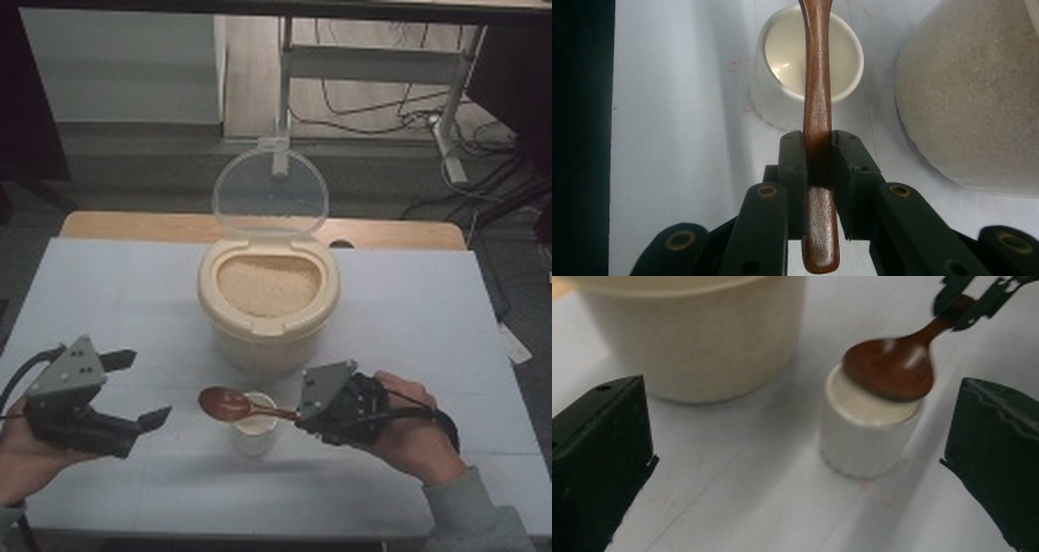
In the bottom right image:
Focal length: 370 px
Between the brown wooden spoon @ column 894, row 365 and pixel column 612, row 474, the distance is 19.5 centimetres.
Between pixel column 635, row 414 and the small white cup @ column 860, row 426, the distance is 15.9 centimetres.
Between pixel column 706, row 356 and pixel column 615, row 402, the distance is 17.6 centimetres.
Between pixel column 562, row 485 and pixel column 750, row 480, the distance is 21.5 centimetres.
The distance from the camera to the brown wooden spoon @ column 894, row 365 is 23.7 centimetres.
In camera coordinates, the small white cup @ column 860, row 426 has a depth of 22.5 centimetres.
